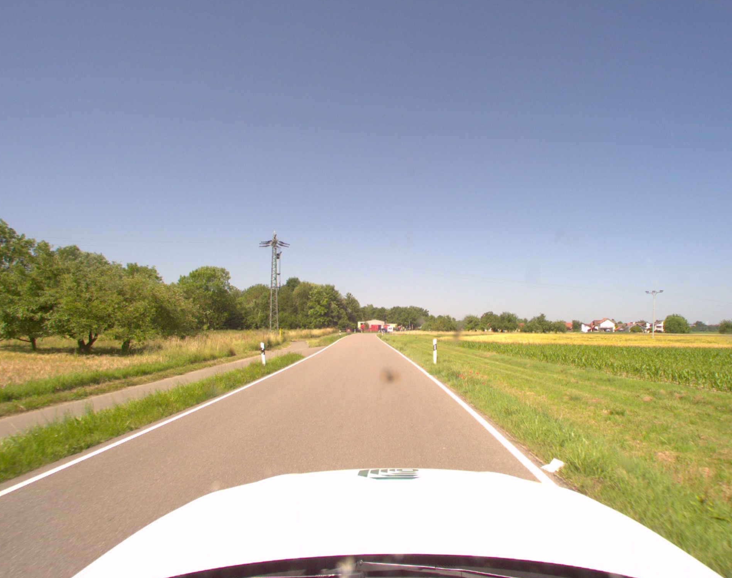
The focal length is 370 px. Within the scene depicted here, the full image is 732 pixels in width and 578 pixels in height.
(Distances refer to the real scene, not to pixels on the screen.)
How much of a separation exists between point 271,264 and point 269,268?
1.84 ft

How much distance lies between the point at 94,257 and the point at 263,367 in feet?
204

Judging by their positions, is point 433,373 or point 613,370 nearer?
point 433,373

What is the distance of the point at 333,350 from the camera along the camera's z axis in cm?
2758

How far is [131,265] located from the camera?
68.7 metres

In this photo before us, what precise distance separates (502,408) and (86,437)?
638cm

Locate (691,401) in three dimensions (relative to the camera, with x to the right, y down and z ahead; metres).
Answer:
(9.69, 3.27, 10.34)

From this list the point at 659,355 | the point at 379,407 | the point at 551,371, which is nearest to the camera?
the point at 379,407

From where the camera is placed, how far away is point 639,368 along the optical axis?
56.6ft

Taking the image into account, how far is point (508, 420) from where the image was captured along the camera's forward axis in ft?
17.6

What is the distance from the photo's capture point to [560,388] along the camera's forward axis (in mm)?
12944

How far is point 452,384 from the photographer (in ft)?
31.2

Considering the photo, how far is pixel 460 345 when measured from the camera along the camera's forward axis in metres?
43.7

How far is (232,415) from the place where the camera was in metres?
6.91

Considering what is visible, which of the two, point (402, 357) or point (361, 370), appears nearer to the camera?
point (361, 370)

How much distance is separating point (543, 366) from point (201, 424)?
1998cm

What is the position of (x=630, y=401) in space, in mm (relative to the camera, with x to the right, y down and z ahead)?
(7951, 3321, 10509)

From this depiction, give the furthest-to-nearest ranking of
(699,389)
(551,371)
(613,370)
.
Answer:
(551,371) → (613,370) → (699,389)

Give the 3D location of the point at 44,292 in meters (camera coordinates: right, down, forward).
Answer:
(-18.44, 0.28, 22.49)

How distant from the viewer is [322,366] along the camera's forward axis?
52.0ft

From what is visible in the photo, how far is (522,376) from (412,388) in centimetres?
981

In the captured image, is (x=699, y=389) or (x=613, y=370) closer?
(x=699, y=389)

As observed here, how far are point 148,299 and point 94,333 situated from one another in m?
5.17
